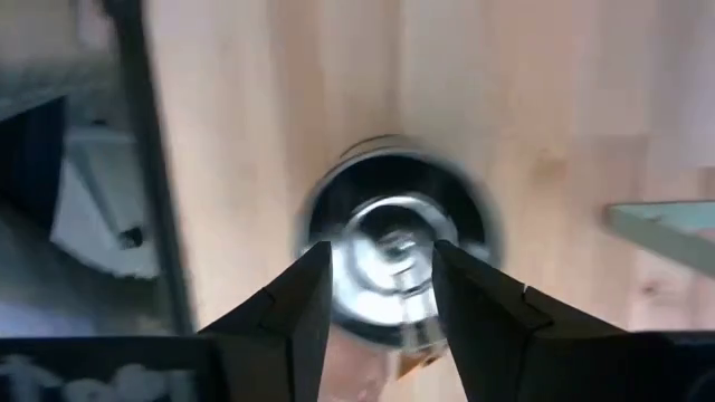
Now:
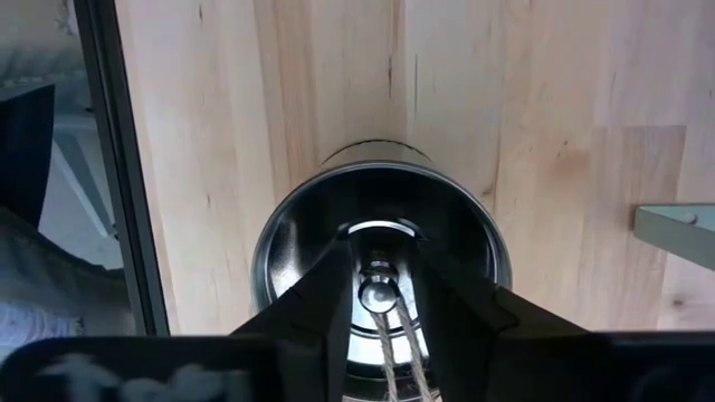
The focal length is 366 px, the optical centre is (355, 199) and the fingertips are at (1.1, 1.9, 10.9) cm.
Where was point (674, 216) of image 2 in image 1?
[642, 213]
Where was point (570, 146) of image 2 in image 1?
[548, 154]
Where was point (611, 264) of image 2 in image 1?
[590, 256]
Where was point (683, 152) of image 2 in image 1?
[647, 158]
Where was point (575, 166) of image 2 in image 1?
[553, 171]
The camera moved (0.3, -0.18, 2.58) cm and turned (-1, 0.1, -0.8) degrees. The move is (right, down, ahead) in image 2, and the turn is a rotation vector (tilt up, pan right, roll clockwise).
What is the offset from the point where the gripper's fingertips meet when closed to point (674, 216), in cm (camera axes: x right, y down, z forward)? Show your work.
In image 1: (642, 213)
Lens distortion: small
With the camera's turn undone = (642, 213) rotated by (1, -0.1, 0.8) degrees = (641, 211)
Parallax in x = 641 - 674 = -33 px
Pixels from centre = 641 - 355 = 286 px
Depth = (focal length × move right - pixels from centre × move ahead) / parallax = (366 × 0.3 - 286 × 2.58) / (-33) = (109.8 - 737.88) / (-33) = -628.08 / (-33) = 19.0 cm
Right of the camera ≈ 16.8 cm
Down from the camera ≈ 0.9 cm
From the fingertips = (right, down, depth) - fingertips = (16.8, 0.9, 19.0) - (1.1, 1.9, 10.9) = (15.7, -1.0, 8.1) cm
Would closing now pinch that exact spot? no
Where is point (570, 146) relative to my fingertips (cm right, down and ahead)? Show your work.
In image 1: (548, 154)
Lens distortion: small
With the camera's turn undone = (548, 154) rotated by (1, -0.1, 0.8) degrees = (548, 150)
Parallax in x = 548 - 570 = -22 px
Pixels from centre = 548 - 355 = 193 px
Depth = (focal length × move right - pixels from centre × move ahead) / parallax = (366 × 0.3 - 193 × 2.58) / (-22) = (109.8 - 497.94) / (-22) = -388.14 / (-22) = 17.6 cm
Right of the camera ≈ 10.5 cm
Down from the camera ≈ -2.6 cm
From the fingertips = (right, down, depth) - fingertips = (10.5, -2.6, 17.6) - (1.1, 1.9, 10.9) = (9.4, -4.5, 6.7) cm
Would closing now pinch that exact spot? no
